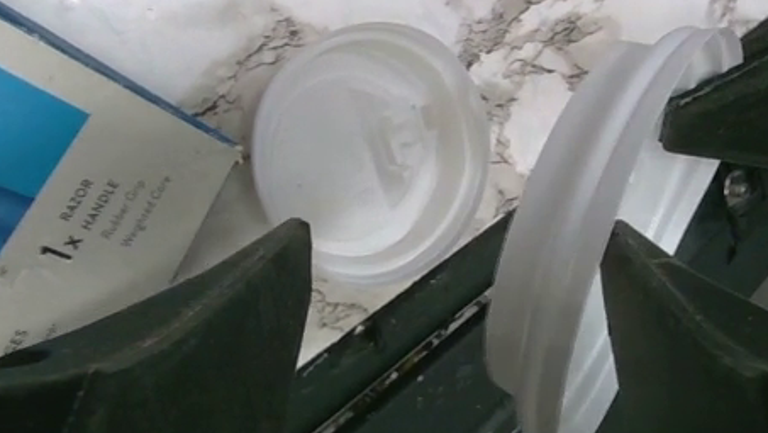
If the image is covered over from the bottom upward, is the flat lid located at (370, 151) hidden before the tilted lid located at (580, 245)?
no
To stack the flat lid located at (370, 151) on top of the tilted lid located at (580, 245), which way across the picture must the flat lid located at (370, 151) be moved, left or right?
right
In top-left-origin pixel coordinates, is the y of the flat lid located at (370, 151) minus the y of the tilted lid located at (580, 245) negative or positive?
negative
If the robot pushed the tilted lid located at (580, 245) sideways toward the flat lid located at (370, 151), would it push to the left or right, as seen by the camera?
left
If the camera may only move in a straight line, which of the flat lid located at (370, 151) or the tilted lid located at (580, 245) is the shorter trip to bump?
the tilted lid
